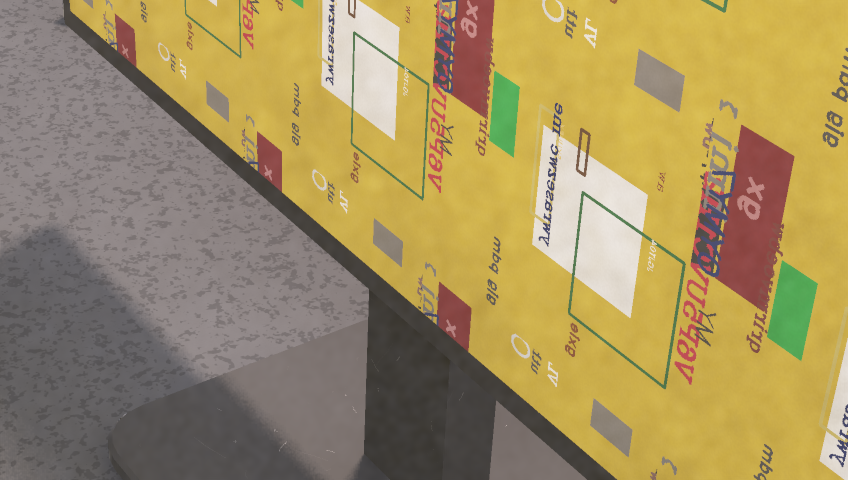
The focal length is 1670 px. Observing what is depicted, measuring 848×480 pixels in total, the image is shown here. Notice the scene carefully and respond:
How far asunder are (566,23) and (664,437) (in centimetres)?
13.3

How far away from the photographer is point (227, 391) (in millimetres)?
753

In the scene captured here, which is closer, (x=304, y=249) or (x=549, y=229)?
(x=549, y=229)

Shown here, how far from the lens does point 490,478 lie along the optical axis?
712mm

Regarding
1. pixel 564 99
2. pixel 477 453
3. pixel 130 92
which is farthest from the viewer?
pixel 130 92

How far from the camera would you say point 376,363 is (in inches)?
27.05

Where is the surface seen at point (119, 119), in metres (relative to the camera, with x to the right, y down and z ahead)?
(-0.177, -0.070, 0.972)

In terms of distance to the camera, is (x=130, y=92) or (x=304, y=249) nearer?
(x=304, y=249)

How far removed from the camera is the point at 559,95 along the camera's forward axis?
1.686 ft

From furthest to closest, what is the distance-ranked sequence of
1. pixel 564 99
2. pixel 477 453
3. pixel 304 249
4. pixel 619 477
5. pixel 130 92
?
1. pixel 130 92
2. pixel 304 249
3. pixel 477 453
4. pixel 619 477
5. pixel 564 99

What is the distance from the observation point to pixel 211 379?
759 millimetres

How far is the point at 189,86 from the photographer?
732mm

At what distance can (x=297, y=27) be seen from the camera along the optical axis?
637 mm

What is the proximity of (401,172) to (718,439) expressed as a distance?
16.6cm

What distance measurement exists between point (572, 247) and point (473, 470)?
0.176 meters

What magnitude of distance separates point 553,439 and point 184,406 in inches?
8.87

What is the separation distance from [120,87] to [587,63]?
1.831ft

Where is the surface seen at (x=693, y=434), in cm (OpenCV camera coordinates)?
(8.2, 5.9, 50.9)

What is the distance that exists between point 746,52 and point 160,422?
0.377 metres

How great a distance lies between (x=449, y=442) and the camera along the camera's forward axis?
0.662 meters

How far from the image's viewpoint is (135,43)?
76.7 centimetres

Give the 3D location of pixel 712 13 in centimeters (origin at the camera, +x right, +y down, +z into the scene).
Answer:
(7.7, -6.1, 44.8)
